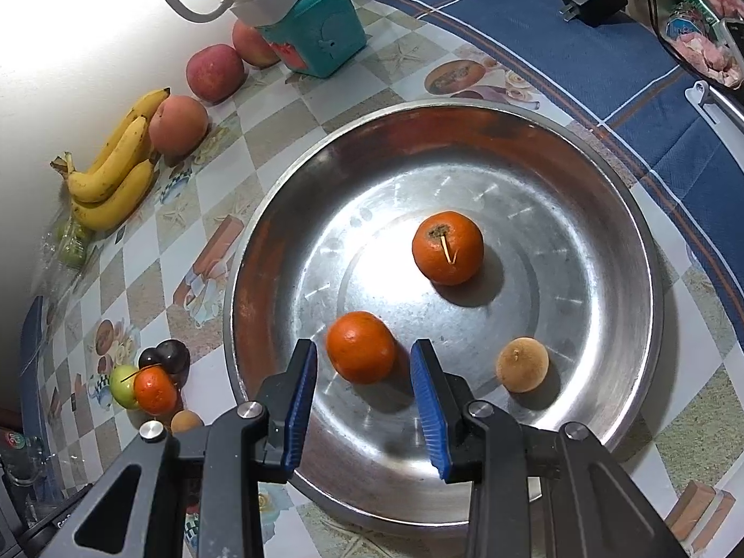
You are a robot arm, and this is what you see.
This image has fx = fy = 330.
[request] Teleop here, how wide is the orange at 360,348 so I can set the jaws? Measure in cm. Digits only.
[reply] 3.3
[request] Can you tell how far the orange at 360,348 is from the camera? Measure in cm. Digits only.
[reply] 14.7
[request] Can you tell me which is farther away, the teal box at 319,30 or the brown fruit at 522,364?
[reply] teal box
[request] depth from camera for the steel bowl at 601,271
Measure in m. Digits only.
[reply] 0.137
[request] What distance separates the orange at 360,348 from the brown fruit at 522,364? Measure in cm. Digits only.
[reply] 7.4
